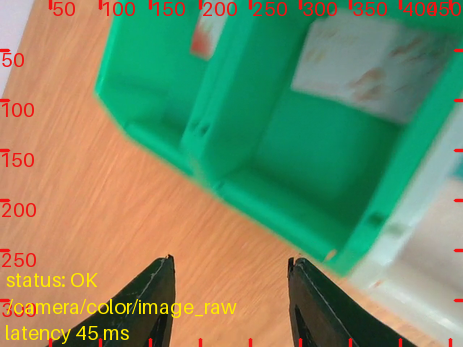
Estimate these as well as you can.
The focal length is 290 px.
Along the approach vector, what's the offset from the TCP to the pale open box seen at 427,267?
72 mm
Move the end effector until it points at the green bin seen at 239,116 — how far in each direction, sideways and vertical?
5 mm right / 20 mm up
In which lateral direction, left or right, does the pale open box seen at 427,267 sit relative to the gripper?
right
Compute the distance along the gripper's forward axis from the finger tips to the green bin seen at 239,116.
125 mm
